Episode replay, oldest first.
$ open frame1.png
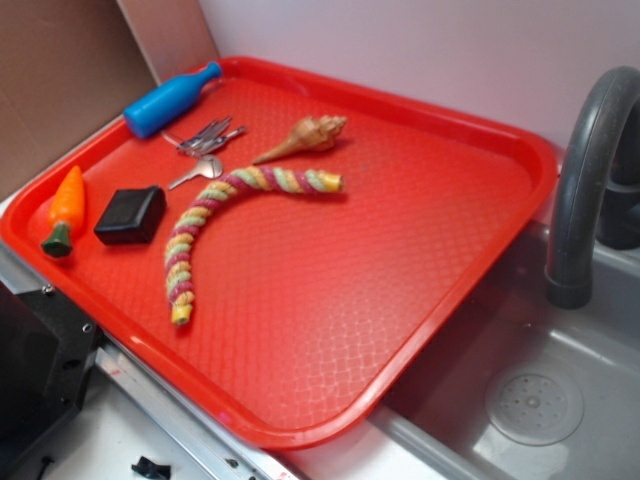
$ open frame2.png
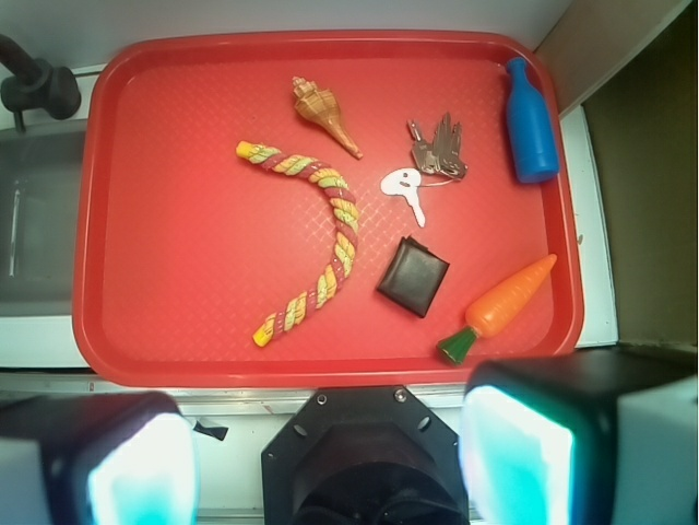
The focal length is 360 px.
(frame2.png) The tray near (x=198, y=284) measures sixteen inches across.
